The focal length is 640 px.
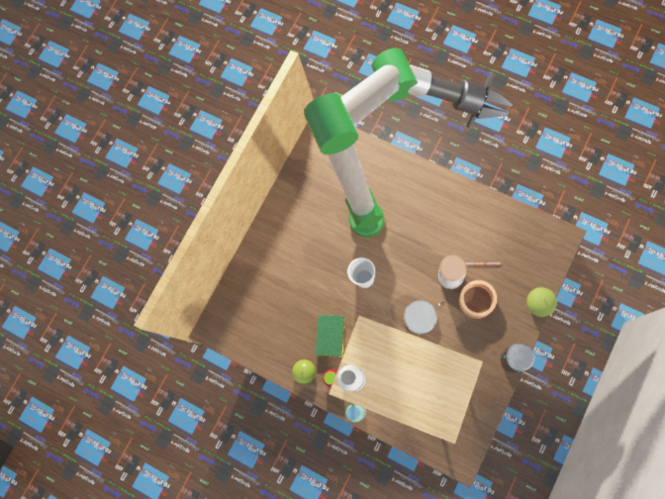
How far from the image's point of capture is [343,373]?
1.286 meters

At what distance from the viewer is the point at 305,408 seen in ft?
8.004

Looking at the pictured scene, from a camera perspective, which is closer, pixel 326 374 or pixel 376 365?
pixel 376 365

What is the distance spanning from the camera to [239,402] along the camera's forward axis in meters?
2.477

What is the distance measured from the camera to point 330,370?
1.596 m

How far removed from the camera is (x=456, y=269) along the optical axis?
1.563 meters

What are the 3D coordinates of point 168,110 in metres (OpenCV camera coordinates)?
(-0.703, -0.598, 2.801)

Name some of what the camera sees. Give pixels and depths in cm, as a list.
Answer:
- bottle [351, 378]: 128.1 cm
- can [420, 317]: 163.5 cm

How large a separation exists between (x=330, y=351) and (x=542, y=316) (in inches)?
21.49

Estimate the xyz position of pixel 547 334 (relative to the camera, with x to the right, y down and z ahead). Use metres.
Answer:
(0.811, 0.319, 2.386)

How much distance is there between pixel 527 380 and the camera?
2.357m

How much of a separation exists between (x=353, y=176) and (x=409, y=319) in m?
0.480

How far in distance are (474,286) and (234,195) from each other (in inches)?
25.95

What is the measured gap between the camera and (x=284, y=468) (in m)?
2.399

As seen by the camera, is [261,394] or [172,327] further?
[261,394]

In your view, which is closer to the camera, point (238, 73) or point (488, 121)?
point (488, 121)

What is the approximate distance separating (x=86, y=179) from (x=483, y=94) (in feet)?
6.479

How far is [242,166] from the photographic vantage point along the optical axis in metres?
1.566
